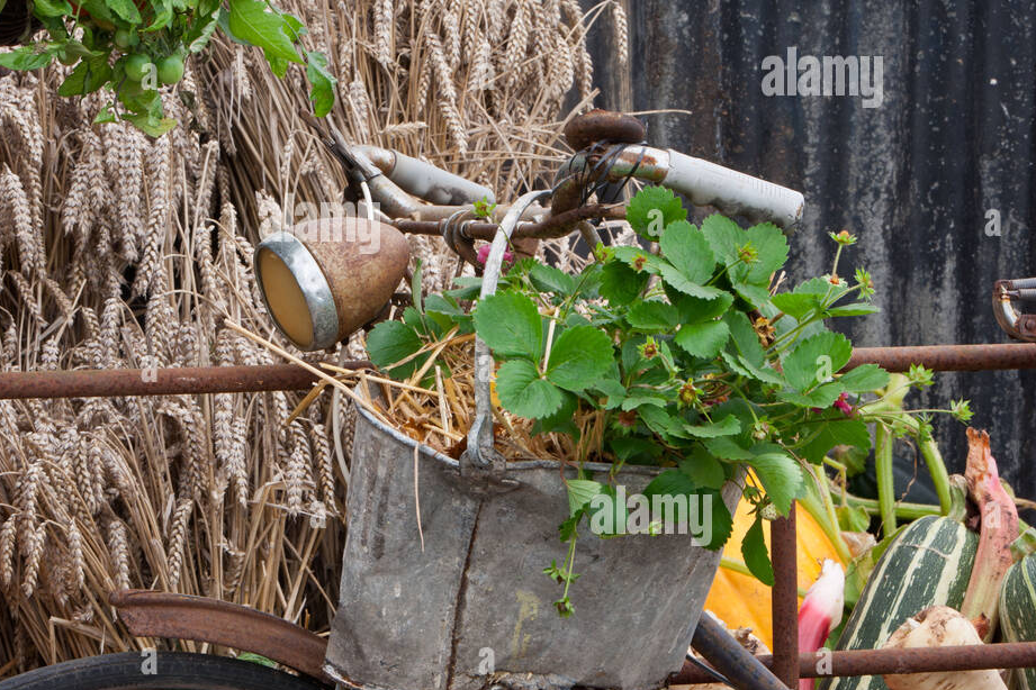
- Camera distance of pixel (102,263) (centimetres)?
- 217 cm
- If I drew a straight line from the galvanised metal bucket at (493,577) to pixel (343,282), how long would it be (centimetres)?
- 25 cm
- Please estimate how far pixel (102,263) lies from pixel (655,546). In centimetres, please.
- 102 cm
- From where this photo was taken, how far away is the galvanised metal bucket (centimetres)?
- 131 cm
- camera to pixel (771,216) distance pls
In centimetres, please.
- 135 cm
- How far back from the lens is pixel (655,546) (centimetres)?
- 132 cm
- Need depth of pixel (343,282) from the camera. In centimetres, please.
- 135 cm
